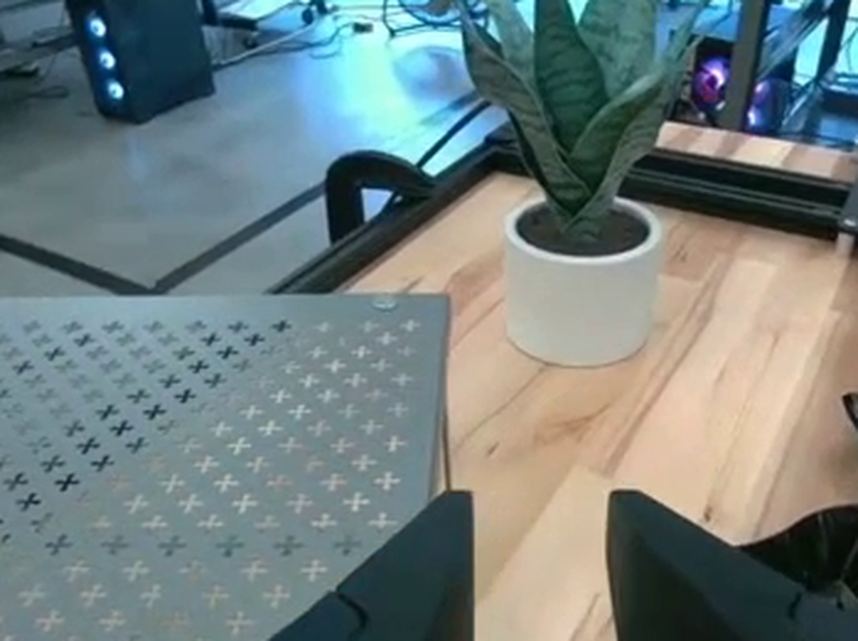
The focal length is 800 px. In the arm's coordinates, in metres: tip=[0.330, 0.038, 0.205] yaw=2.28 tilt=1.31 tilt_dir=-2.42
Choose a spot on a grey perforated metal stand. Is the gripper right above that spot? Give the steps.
Grey perforated metal stand: pixel (74, 487)
Spot straight below the gripper: below the image
Gap right in the image ≈ -0.128 m
Gap up in the image ≈ 0.092 m
Image right, in the arm's axes = (cos(yaw), sin(yaw)) = (cos(2.28), sin(2.28)) = (-0.651, 0.759)
Image up, in the arm's axes = (-sin(yaw), cos(yaw)) = (-0.759, -0.651)
Move = gap right × image right + gap up × image up = -0.128 × (-0.651, 0.759) + 0.092 × (-0.759, -0.651) = (0.013, -0.157) m
Target = tip + move = (0.330, 0.038) + (0.013, -0.157) = (0.343, -0.119) m
Length of the move = √(0.013² + (-0.157)²) = 0.158 m
Lined up (within 0.02 m)? 0.158 ≥ 0.02, so no
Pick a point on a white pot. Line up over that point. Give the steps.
White pot: pixel (578, 264)
Spot straight below the gripper: below the image
Gap right in the image ≈ 0.042 m
Gap up in the image ≈ 0.334 m
Image right, in the arm's axes = (cos(yaw), sin(yaw)) = (cos(2.28), sin(2.28)) = (-0.651, 0.759)
Image up, in the arm's axes = (-sin(yaw), cos(yaw)) = (-0.759, -0.651)
Move = gap right × image right + gap up × image up = 0.042 × (-0.651, 0.759) + 0.334 × (-0.759, -0.651) = (-0.281, -0.186) m
Target = tip + move = (0.330, 0.038) + (-0.281, -0.186) = (0.049, -0.148) m
Length of the move = √((-0.281)² + (-0.186)²) = 0.337 m
Already lined up (within 0.02 m)? 0.337 ≥ 0.02, so no
